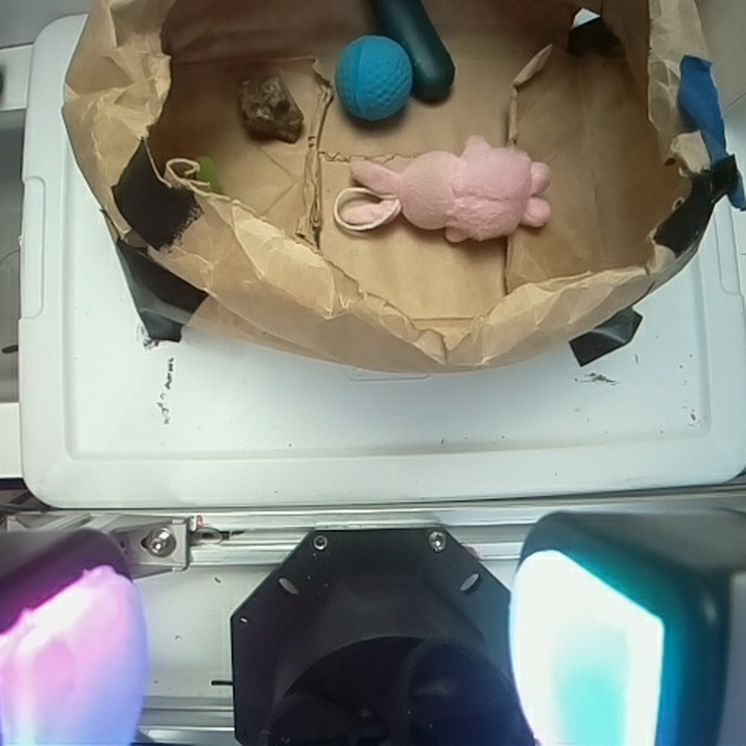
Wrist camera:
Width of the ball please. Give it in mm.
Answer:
Approx. 39 mm
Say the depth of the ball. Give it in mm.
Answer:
Approx. 253 mm
